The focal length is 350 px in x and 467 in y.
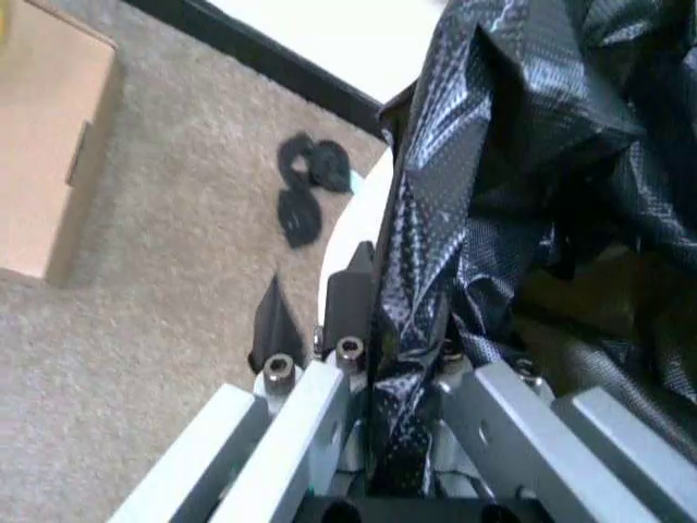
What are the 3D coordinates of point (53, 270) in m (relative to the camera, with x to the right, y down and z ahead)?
(-0.262, 0.005, 0.311)

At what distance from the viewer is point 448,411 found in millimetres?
91

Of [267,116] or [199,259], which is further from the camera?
[267,116]

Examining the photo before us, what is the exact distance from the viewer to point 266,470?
0.06 meters

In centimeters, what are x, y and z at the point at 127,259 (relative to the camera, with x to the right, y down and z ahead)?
(-23.5, -0.3, 37.4)

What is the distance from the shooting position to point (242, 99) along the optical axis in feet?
1.52

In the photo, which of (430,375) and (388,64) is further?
(388,64)

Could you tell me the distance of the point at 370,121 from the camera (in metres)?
0.53

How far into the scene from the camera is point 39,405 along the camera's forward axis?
319mm

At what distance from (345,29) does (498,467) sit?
0.42 metres

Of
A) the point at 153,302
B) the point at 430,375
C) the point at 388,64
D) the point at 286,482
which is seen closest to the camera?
the point at 286,482

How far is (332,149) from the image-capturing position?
0.52 meters

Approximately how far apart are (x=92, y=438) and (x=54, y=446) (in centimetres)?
2.8

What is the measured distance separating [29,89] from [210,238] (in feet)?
0.61

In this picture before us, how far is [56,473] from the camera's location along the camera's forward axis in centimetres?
31.5

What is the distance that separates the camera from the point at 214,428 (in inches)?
2.85

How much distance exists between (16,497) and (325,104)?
0.47m
